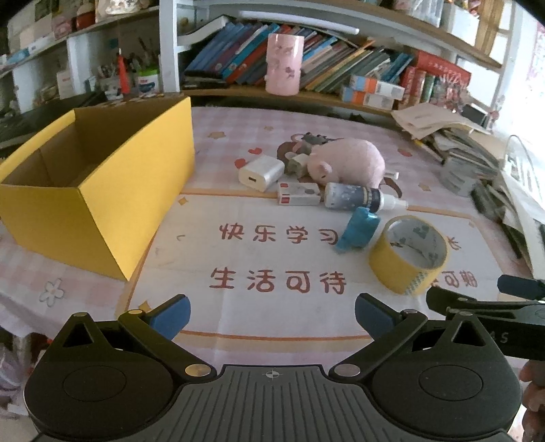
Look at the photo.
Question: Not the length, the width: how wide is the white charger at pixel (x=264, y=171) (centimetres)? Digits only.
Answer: 5.9

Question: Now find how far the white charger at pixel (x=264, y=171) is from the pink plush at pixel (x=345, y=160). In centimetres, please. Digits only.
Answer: 11.0

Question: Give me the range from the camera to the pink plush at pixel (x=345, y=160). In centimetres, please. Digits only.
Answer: 32.0

